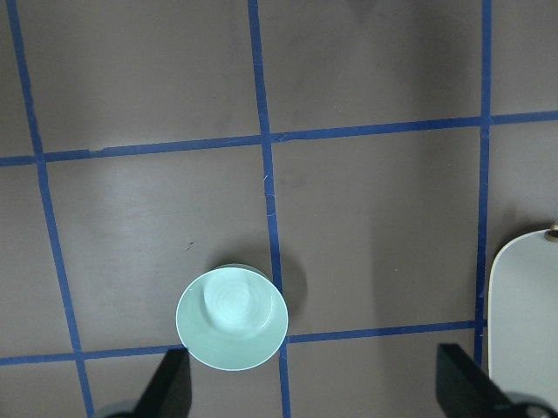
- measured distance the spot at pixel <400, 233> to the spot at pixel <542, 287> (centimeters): 18.0
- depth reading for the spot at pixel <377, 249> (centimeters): 46.2
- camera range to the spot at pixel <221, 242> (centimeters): 45.7
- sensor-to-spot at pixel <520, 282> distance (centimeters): 46.5
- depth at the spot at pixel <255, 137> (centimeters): 43.4
